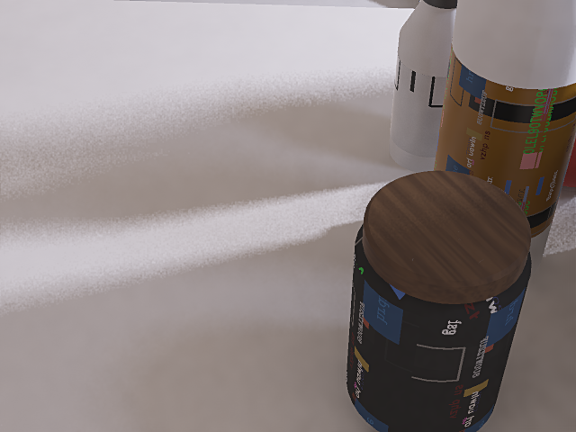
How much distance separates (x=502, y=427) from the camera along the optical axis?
1.556 ft

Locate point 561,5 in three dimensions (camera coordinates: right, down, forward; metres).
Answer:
(0.128, -0.099, 0.414)

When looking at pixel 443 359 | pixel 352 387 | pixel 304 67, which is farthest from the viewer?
pixel 304 67

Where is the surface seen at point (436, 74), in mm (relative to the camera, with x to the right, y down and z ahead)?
(96, -91, 567)

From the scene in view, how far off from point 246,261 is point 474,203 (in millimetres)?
192

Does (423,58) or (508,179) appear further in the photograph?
(423,58)

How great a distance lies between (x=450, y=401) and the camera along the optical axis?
43.2 centimetres

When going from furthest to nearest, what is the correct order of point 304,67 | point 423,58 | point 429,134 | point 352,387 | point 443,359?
point 304,67 > point 429,134 > point 423,58 > point 352,387 > point 443,359

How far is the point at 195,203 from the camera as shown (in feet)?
1.981

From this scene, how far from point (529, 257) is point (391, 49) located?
0.362 m

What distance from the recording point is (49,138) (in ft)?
2.155

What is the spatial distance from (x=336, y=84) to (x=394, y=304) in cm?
34.2

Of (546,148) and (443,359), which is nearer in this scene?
(443,359)

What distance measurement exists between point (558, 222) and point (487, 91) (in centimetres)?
17.0

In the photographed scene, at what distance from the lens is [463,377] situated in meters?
0.420

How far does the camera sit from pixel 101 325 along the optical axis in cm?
52.7

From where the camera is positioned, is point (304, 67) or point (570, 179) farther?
point (304, 67)

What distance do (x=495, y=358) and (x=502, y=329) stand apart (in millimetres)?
22

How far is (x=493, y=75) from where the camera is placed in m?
0.445

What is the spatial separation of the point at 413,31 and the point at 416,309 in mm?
236

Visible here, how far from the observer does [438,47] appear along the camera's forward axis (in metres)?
0.557

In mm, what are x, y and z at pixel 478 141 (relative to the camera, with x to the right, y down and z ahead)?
(103, -40, 475)

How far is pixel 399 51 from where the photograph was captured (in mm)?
582
